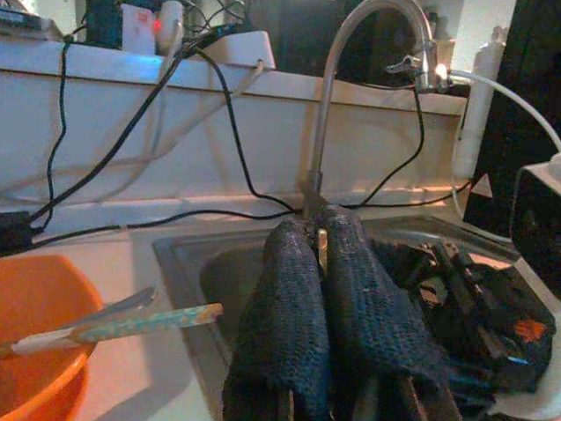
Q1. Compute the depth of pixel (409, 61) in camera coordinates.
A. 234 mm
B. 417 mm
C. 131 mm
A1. B

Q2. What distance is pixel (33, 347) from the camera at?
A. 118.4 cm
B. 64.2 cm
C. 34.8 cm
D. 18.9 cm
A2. D

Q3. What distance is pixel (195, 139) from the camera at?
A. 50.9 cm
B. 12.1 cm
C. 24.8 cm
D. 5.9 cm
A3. A

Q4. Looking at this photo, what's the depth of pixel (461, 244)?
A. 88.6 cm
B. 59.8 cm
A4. B

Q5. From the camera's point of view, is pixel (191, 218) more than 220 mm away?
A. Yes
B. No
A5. A

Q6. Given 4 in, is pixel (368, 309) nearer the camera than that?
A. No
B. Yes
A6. B

